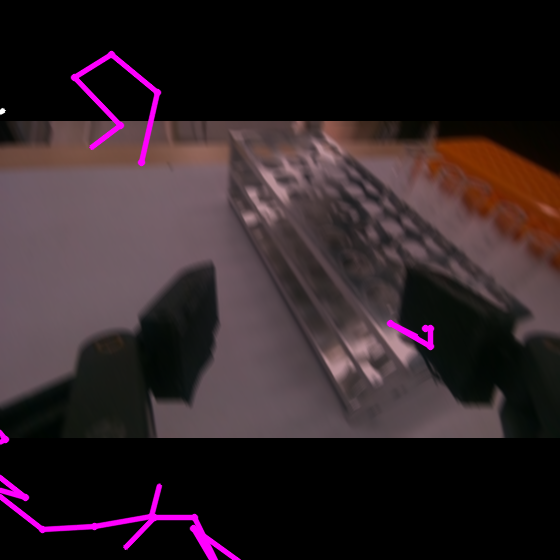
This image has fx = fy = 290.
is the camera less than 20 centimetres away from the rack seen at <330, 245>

Yes

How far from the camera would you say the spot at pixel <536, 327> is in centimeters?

26.1

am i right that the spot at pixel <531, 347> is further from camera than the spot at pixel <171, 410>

No

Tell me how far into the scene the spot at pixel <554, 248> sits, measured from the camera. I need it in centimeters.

14.2

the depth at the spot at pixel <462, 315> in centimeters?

7.3

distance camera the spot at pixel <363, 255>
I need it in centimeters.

17.1

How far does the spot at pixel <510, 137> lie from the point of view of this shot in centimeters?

105.5

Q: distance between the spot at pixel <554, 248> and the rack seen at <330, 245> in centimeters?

11.0

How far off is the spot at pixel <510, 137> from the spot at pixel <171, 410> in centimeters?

141.4

